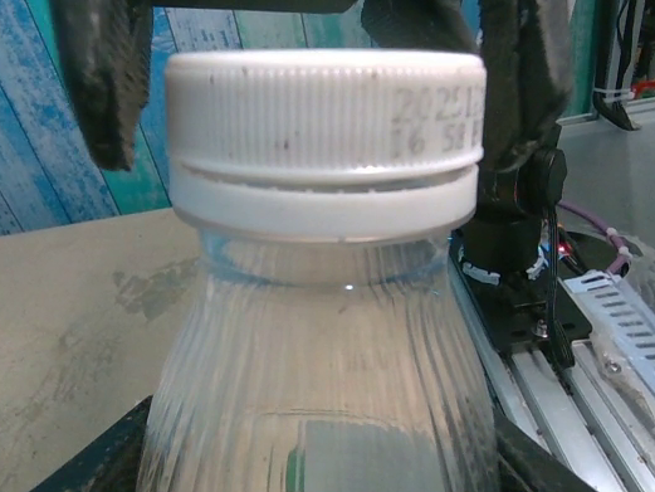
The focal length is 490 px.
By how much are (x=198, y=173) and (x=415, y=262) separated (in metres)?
0.028

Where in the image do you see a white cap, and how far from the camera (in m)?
[324,111], 0.047 m

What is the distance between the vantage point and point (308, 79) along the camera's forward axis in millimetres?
46

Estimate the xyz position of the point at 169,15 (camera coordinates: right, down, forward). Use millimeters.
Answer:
(-194, -281, 591)

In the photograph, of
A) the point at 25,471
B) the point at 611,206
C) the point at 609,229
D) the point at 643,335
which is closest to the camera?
the point at 25,471

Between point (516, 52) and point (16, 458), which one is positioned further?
point (16, 458)

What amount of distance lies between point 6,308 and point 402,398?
575 mm

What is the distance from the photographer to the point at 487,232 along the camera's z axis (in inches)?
15.49

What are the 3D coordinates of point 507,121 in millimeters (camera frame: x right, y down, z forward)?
(25, -17, 68)

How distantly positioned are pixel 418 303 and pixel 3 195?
81.8 centimetres

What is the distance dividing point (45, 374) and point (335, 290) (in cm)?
44.6

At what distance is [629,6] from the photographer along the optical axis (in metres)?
0.595

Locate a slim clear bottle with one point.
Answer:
(318, 425)

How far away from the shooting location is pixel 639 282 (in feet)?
1.324

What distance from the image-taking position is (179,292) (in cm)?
49.0

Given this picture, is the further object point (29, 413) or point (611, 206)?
point (611, 206)

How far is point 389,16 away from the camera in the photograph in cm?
11.9

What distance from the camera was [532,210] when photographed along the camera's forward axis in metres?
0.361

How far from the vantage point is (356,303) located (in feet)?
0.200
